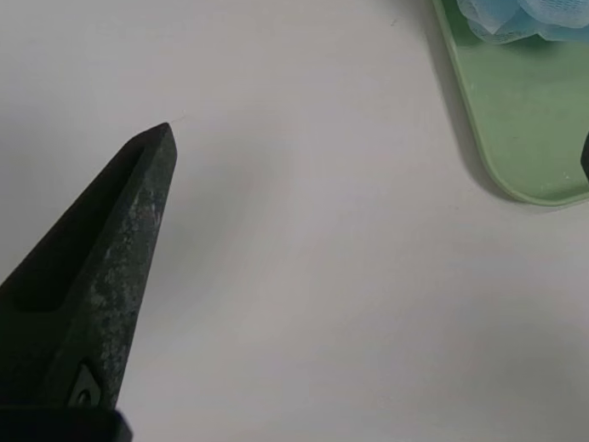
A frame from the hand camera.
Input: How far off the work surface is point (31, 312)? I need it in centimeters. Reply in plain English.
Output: It's 20.7 cm up.
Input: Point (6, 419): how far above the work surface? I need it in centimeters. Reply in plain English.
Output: Its height is 22.1 cm.
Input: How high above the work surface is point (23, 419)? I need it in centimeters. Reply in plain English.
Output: It's 22.1 cm up.
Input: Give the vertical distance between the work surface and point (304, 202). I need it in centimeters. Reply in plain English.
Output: It's 0.0 cm up.
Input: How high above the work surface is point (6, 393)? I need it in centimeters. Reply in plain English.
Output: It's 21.6 cm up.
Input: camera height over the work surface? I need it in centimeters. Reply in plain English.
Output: The camera is at 28.3 cm.
